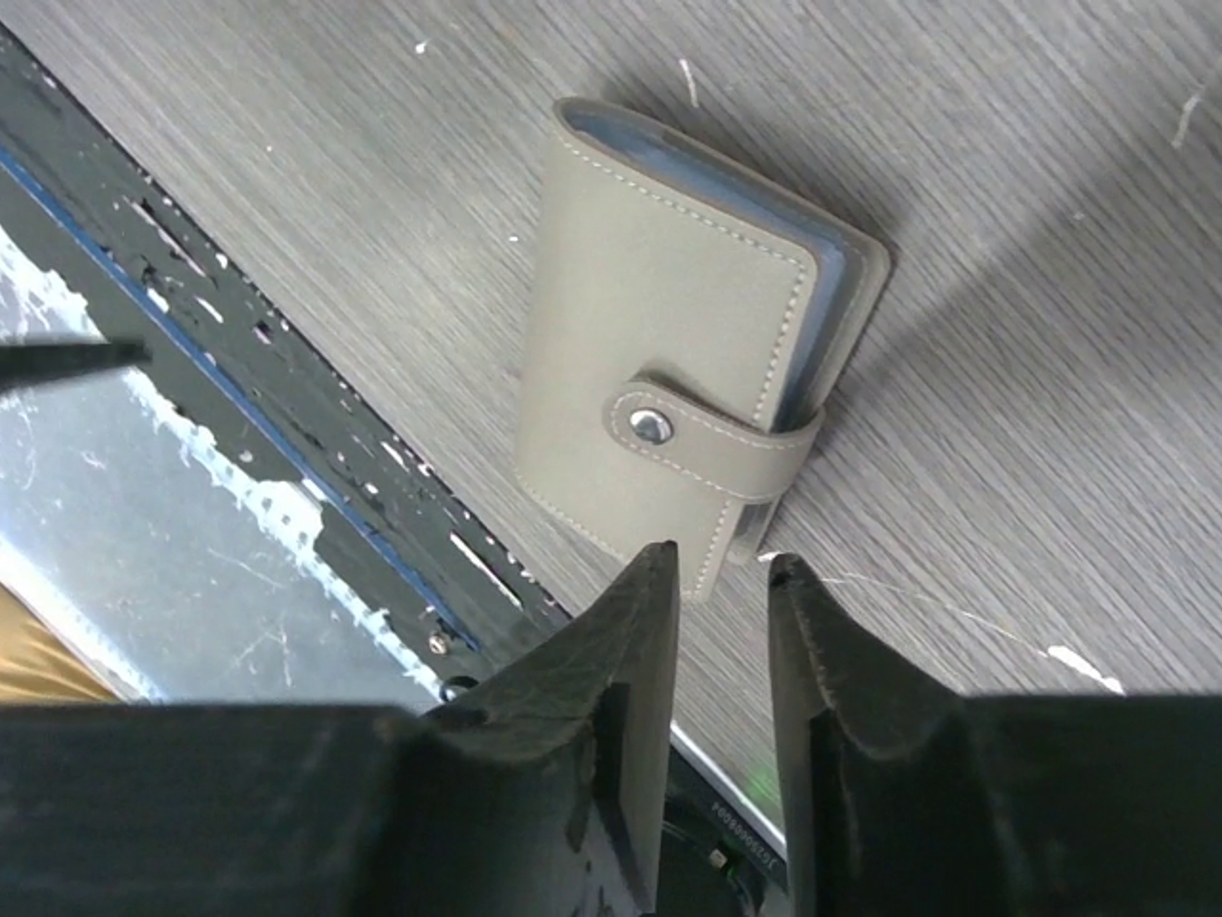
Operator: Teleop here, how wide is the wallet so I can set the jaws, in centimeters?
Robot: 7.3
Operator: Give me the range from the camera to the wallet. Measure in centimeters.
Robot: 16.3
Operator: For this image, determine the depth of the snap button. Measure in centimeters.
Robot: 18.5
